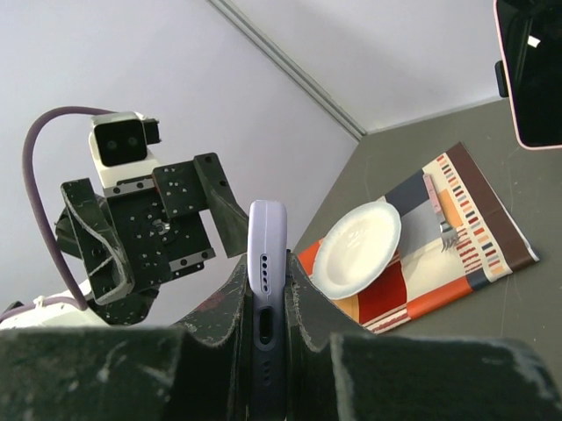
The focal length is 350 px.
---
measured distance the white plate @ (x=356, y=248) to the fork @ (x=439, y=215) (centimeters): 16.9
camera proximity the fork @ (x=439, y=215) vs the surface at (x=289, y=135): fork @ (x=439, y=215)
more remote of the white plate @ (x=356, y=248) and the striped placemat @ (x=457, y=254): white plate
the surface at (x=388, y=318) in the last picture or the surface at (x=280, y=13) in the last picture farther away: surface at (x=280, y=13) in the last picture
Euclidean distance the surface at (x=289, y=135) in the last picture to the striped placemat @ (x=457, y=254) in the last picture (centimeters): 58.1
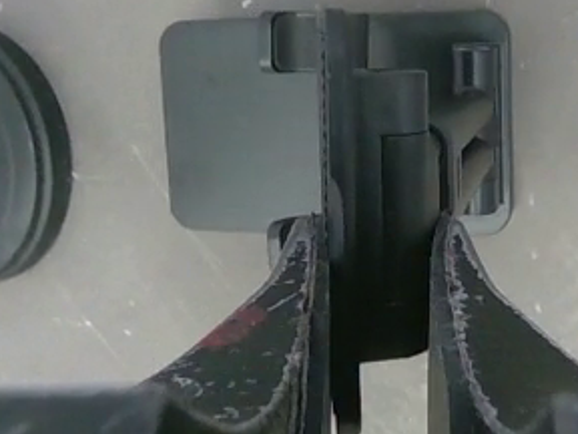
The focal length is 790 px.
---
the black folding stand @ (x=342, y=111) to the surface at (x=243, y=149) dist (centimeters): 13.6
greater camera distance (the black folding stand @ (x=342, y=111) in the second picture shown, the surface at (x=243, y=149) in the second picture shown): surface at (x=243, y=149) in the second picture shown
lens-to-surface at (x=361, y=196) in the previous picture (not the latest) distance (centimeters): 80.1
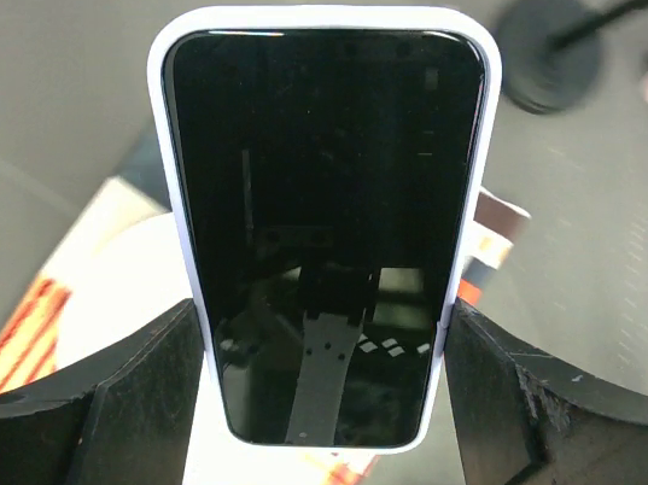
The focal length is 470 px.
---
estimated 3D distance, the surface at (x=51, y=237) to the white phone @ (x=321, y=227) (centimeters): 32.7
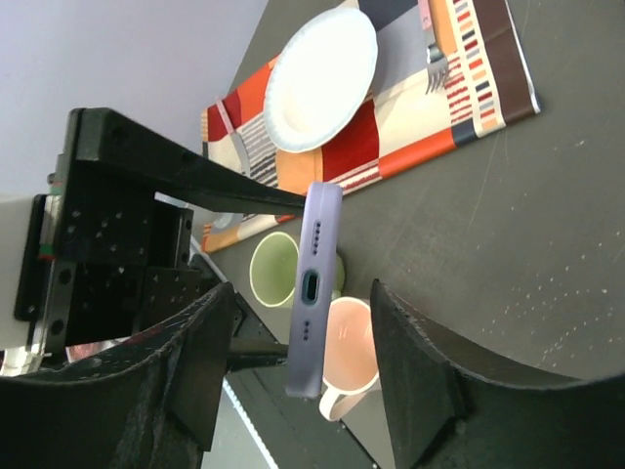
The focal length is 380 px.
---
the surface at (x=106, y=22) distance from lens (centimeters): 64.1
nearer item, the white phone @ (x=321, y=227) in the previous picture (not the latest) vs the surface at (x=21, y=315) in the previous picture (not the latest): white phone @ (x=321, y=227) in the previous picture (not the latest)
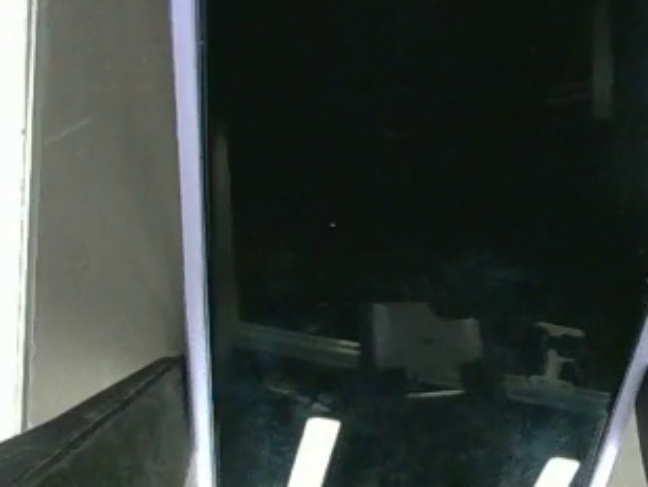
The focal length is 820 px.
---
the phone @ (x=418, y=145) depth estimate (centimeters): 11.6
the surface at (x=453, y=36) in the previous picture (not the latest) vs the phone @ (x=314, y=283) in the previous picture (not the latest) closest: phone @ (x=314, y=283) in the previous picture (not the latest)
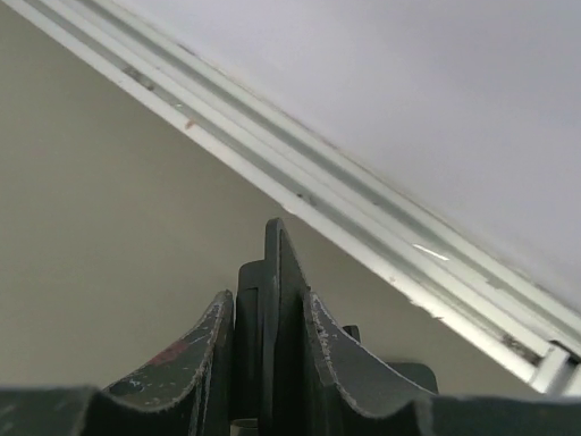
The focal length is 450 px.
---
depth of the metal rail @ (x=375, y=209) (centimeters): 30.4
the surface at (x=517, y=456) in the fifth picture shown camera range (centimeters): 14.5
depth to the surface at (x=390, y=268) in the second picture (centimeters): 13.4
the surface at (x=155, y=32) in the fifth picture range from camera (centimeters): 12.2
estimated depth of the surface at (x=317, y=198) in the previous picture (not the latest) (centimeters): 12.3
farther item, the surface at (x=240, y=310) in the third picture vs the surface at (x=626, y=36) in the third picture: surface at (x=626, y=36) in the third picture
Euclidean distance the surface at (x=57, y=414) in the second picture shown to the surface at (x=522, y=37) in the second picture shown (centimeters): 22.0
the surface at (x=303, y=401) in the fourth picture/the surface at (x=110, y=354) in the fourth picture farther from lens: surface at (x=303, y=401) in the fourth picture
